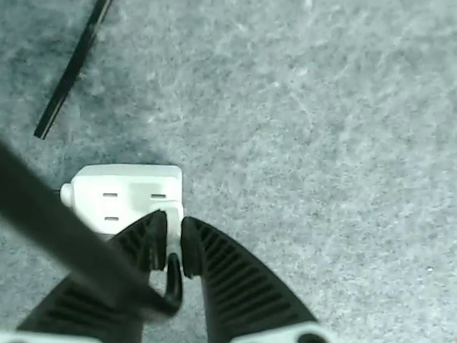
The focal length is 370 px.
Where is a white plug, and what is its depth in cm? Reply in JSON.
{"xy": [108, 196], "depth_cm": 16.3}
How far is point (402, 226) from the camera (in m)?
0.187
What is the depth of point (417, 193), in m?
0.181
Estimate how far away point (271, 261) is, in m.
0.194
